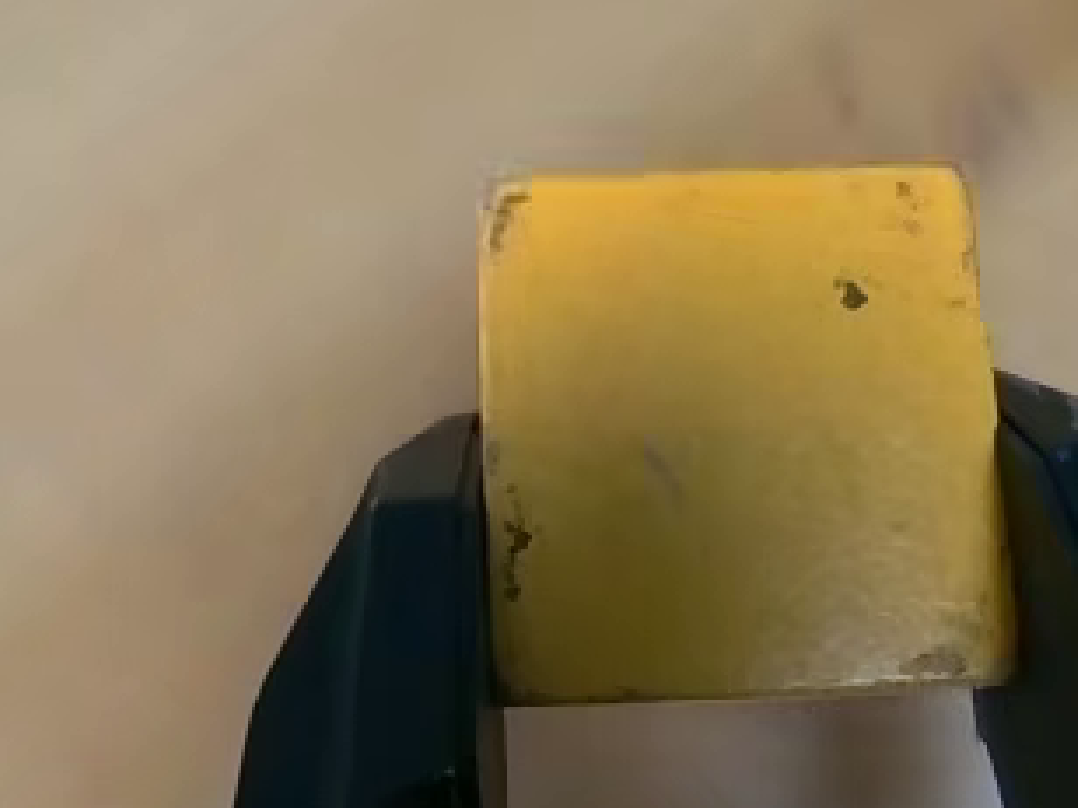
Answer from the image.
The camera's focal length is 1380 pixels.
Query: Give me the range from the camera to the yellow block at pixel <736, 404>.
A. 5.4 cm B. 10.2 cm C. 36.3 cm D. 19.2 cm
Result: B
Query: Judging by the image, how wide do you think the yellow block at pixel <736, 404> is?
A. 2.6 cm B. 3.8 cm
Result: B
